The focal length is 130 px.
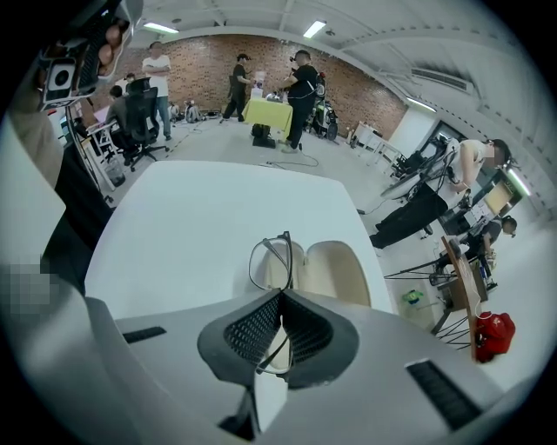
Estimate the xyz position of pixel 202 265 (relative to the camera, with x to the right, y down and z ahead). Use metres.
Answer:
(-0.124, 0.063, 0.182)

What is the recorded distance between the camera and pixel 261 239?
23.2 cm

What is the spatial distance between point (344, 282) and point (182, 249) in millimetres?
269

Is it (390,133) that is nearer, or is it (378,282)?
(378,282)

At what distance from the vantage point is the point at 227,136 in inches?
85.18

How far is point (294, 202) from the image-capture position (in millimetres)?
304

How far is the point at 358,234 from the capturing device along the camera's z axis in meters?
0.297

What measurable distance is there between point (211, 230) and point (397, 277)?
1.807 metres

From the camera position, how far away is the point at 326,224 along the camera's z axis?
0.289 meters

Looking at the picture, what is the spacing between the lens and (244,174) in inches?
12.86

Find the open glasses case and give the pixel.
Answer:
(337, 271)

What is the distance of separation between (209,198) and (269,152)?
213.7 cm

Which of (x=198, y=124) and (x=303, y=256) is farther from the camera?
(x=198, y=124)

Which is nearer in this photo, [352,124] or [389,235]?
[389,235]

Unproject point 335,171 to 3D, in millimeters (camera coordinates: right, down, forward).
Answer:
(985, -978, 2199)

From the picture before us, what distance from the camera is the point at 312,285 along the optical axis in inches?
7.52

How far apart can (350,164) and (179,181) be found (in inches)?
127.49

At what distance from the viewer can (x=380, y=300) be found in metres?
0.208
